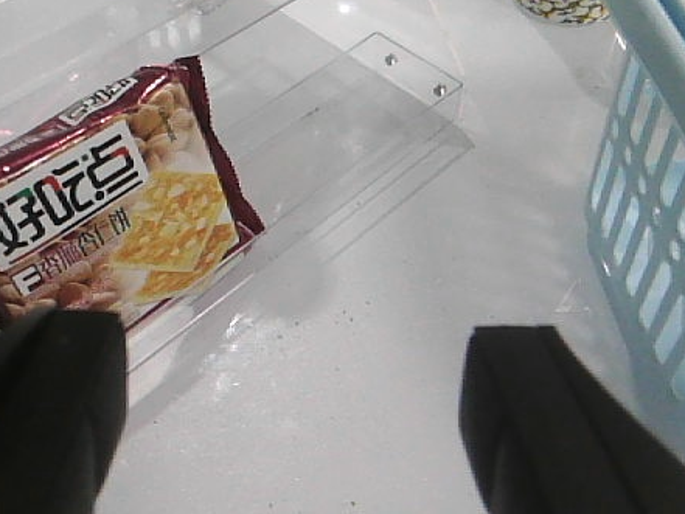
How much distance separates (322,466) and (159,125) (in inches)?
7.22

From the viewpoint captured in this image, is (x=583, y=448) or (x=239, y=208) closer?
(x=583, y=448)

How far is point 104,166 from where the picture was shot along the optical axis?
0.34 meters

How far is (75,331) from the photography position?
0.11 metres

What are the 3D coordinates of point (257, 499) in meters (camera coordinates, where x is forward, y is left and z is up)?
(0.373, 0.041, -0.114)

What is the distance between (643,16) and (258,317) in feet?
0.81

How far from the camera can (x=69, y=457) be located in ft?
0.27

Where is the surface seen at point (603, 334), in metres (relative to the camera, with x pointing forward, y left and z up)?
(0.428, -0.141, -0.041)

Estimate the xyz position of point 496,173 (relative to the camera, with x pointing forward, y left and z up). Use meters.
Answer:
(0.495, -0.099, 0.054)

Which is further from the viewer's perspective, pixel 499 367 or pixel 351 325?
pixel 351 325

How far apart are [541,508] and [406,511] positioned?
1.000 feet

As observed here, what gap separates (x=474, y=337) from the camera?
110mm

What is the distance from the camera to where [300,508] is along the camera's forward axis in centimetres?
37.1

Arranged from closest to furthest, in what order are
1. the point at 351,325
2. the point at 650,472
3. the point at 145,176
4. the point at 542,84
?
the point at 650,472 → the point at 145,176 → the point at 351,325 → the point at 542,84

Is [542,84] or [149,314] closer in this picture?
[149,314]

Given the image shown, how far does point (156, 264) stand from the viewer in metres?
0.39

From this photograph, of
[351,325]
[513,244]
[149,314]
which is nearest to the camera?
[149,314]

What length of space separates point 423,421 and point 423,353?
38mm

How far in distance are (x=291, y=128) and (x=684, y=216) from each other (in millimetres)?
266

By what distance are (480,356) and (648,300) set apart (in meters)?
0.31

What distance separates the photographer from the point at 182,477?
1.239 feet

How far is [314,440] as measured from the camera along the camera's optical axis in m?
0.39

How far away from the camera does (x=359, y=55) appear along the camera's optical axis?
560 mm
